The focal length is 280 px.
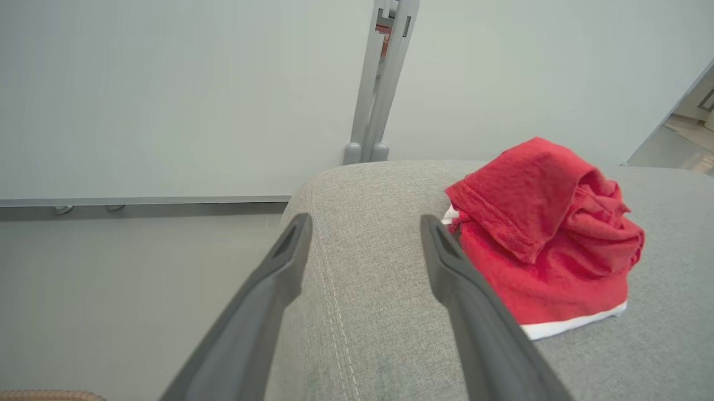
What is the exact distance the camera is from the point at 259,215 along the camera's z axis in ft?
2.364

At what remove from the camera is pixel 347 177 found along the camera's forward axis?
0.337 metres

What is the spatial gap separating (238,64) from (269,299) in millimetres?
514

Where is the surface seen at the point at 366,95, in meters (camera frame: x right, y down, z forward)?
(0.020, -0.218, 0.570)

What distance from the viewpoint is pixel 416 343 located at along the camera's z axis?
18.6cm

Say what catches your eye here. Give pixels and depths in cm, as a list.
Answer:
- upright post (381, 84): 56.1 cm
- seat (362, 312): 20.8 cm

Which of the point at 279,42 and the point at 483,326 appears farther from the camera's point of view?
the point at 279,42

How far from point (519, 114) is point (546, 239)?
630 mm

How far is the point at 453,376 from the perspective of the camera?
6.69 inches

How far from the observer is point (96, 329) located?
0.447 meters

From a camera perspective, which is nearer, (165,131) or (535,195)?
(535,195)

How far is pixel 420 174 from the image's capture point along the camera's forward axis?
1.141ft

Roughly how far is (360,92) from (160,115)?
1.244 ft

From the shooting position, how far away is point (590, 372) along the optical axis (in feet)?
0.564

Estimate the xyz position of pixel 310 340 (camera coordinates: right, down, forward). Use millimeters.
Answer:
(-37, 112, 216)

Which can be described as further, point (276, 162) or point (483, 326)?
point (276, 162)

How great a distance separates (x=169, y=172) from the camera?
0.570 m

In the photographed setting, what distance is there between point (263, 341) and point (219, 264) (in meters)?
0.598
